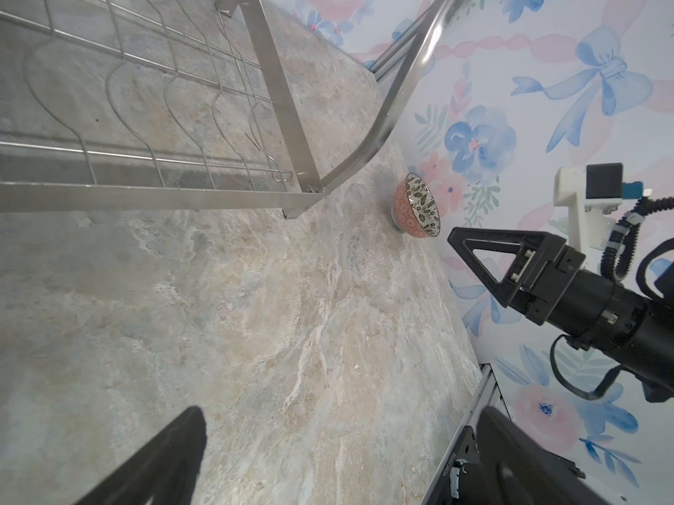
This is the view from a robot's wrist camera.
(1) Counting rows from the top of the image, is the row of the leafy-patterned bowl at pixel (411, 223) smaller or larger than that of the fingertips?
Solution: smaller
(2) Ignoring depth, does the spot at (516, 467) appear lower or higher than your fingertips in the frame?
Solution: lower
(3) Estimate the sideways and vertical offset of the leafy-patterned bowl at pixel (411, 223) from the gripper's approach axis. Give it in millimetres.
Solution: 119 mm right, 78 mm down
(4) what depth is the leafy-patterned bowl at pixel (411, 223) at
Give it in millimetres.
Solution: 481 mm
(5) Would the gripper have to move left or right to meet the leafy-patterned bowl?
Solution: right
